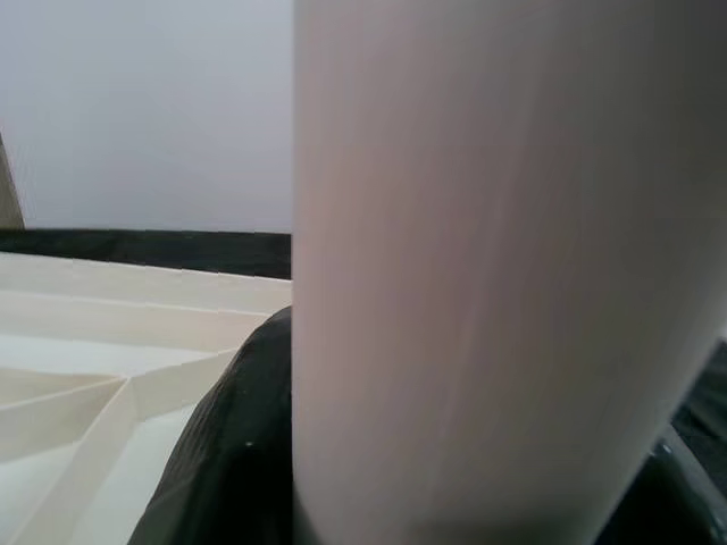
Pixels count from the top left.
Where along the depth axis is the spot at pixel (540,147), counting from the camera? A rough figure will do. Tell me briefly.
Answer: The spot at pixel (540,147) appears at a camera distance of 2 inches.
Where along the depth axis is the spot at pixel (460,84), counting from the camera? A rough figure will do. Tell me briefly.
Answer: The spot at pixel (460,84) appears at a camera distance of 2 inches.
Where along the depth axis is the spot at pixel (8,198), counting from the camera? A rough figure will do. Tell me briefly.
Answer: The spot at pixel (8,198) appears at a camera distance of 16 inches.
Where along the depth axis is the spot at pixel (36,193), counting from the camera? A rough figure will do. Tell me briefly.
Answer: The spot at pixel (36,193) appears at a camera distance of 16 inches.
